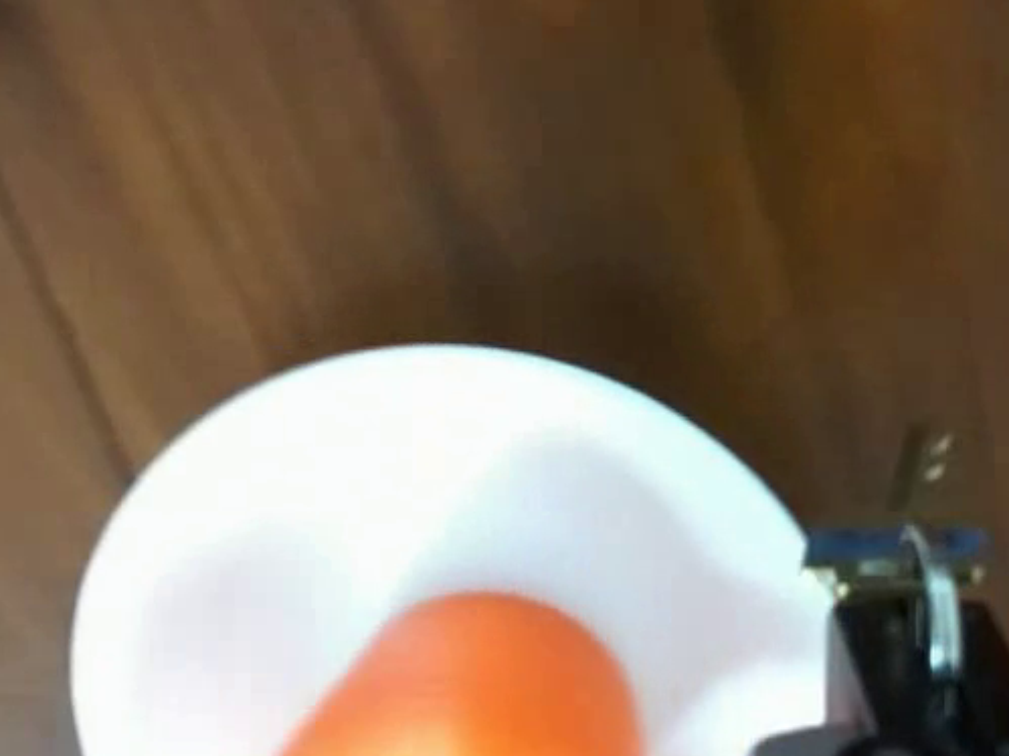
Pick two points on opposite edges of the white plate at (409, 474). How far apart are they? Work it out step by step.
True span ≈ 12.4 cm
Edge pixels: (72, 669), (787, 514)
Apparent span = √((787 - 72)² + (669 - 514)²) = 732 px
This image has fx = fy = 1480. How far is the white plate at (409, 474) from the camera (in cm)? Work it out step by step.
Distance from the camera = focal length × true span / apparent span = 1480 × 12.4 / 732 = 25.1 cm
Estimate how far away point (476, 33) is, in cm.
24.6
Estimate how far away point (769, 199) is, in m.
0.255
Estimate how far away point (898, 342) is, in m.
0.264
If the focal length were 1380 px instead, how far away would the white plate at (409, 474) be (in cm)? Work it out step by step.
Distance from the camera = focal length × true span / apparent span = 1380 × 12.4 / 732 = 23.4 cm
